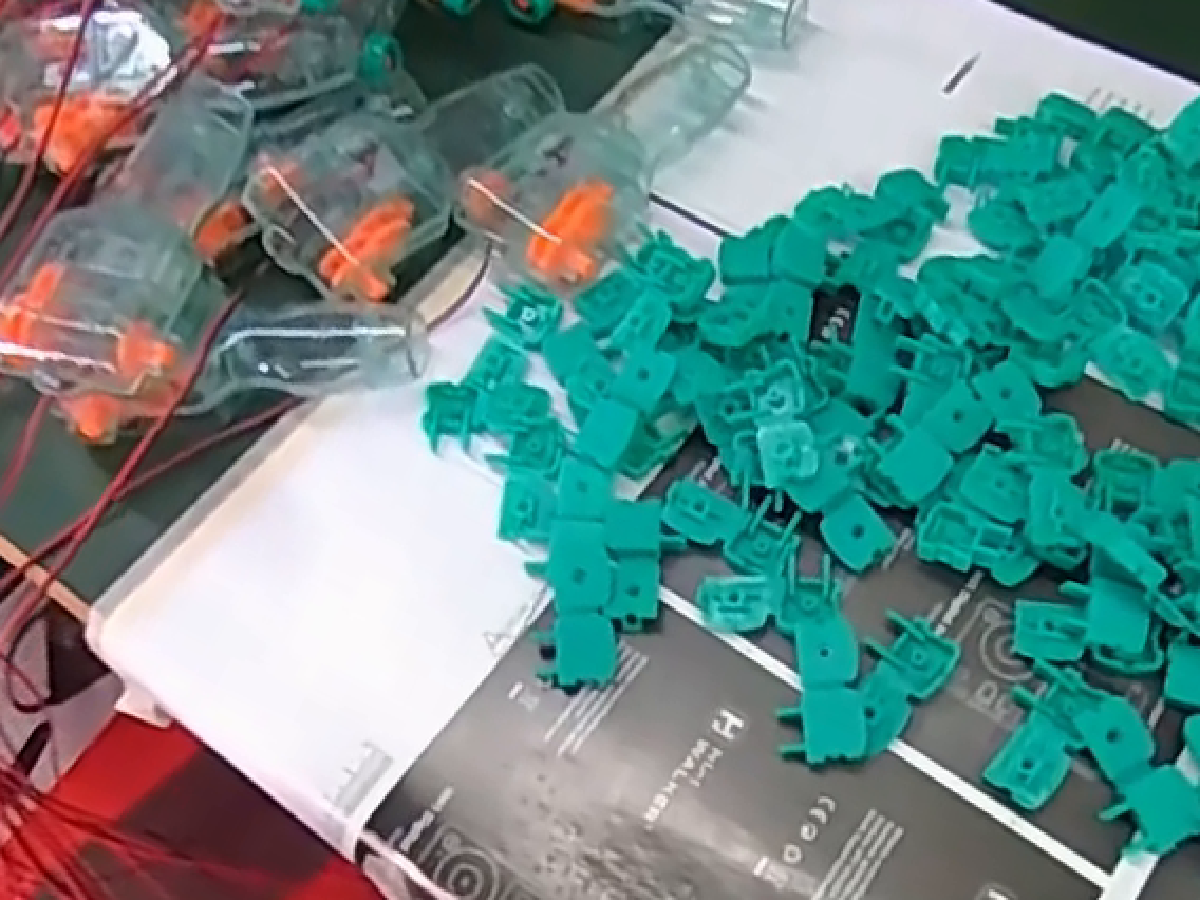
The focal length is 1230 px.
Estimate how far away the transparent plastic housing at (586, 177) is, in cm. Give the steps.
Opposite edges: (495, 253), (751, 70)
Real size ≈ 11.8 cm
Apparent size = √((751 − 495)² + (253 − 70)²) = 315 px
Depth = focal length × real size / apparent size = 1230 × 11.8 / 315 = 46.1 cm
